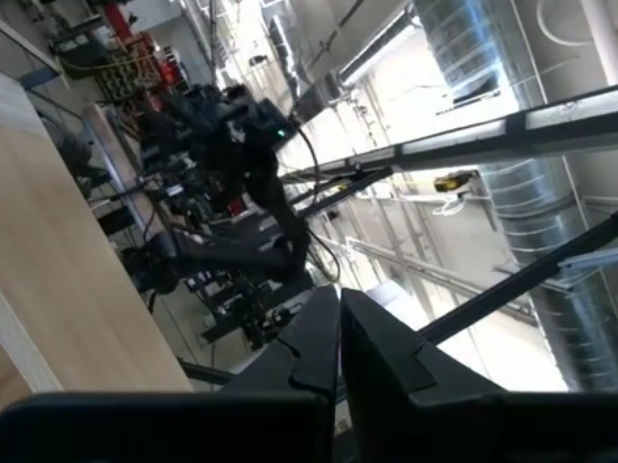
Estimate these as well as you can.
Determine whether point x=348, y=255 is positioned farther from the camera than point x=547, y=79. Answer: yes
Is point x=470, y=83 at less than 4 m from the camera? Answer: yes
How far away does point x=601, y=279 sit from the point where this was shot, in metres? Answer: 2.82 m
